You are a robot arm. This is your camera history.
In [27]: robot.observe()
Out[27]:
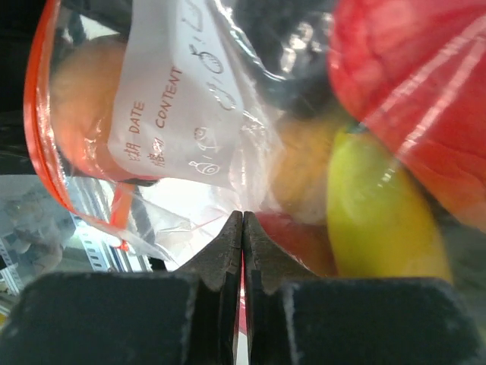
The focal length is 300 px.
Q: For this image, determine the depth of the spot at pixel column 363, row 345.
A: Roughly 3.0 cm from the viewpoint.
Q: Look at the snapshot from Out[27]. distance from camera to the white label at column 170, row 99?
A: 13.6 cm or so.
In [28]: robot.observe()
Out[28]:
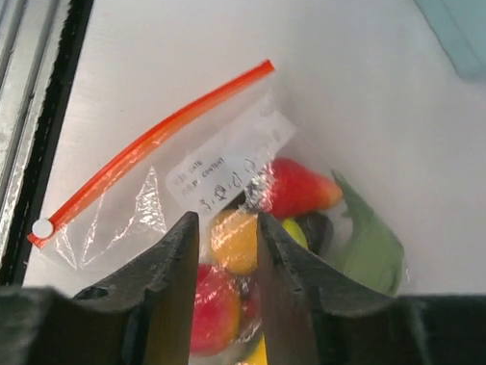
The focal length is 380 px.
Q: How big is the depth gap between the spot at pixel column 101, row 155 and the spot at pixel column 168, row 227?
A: Looks like 6.3 cm.
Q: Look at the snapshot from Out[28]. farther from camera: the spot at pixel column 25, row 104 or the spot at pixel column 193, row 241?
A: The spot at pixel column 25, row 104 is farther.
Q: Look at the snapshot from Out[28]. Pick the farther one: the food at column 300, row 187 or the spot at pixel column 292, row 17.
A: The spot at pixel column 292, row 17 is the farther one.
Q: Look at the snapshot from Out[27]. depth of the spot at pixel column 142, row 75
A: Looks like 13.3 cm.
